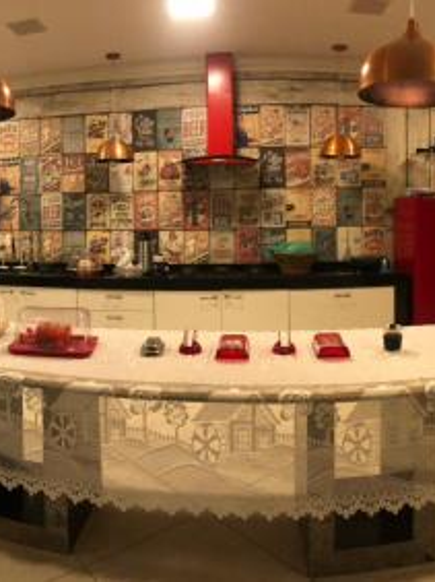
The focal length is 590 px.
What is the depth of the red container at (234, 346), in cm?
215.2
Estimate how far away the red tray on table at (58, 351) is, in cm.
219.1
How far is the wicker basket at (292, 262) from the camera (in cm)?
454.3
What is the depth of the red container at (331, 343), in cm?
215.6
